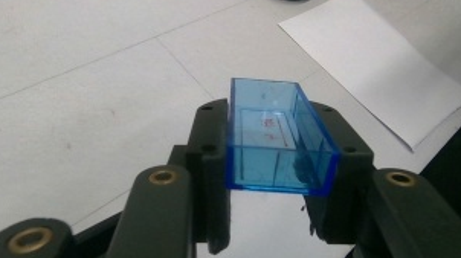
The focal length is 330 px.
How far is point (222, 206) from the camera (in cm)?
8.7
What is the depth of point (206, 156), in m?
0.083
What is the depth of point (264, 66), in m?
0.256
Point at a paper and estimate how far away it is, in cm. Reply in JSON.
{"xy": [397, 84], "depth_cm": 27.8}
